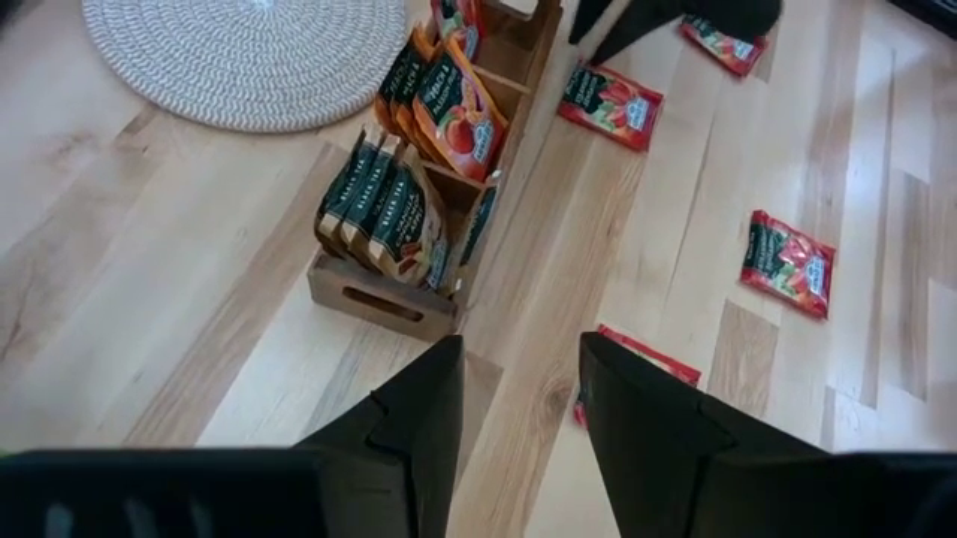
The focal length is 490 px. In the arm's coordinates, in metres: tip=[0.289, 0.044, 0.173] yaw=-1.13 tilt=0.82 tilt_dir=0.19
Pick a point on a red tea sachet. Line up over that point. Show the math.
Red tea sachet: at (788, 262)
Spot straight below the gripper: (417, 440)
Gap right in the picture ≈ 0.271 m
Gap up in the picture ≈ 0.134 m
Picture right, in the arm's axes = (cos(yaw), sin(yaw)) = (cos(-1.13), sin(-1.13)) = (0.427, -0.904)
Picture up, in the arm's axes = (-sin(yaw), cos(yaw)) = (0.904, 0.427)
Move = gap right * picture right + gap up * picture up = 0.271 * (0.427, -0.904) + 0.134 * (0.904, 0.427) = (0.237, -0.188) m
New position = tip + move = (0.289, 0.044) + (0.237, -0.188) = (0.526, -0.144) m
Distance to move = sqrt(0.237^2 + (-0.188)^2) = 0.303 m
Lined up to begin with (within 0.02 m)? 0.303 >= 0.02, so no
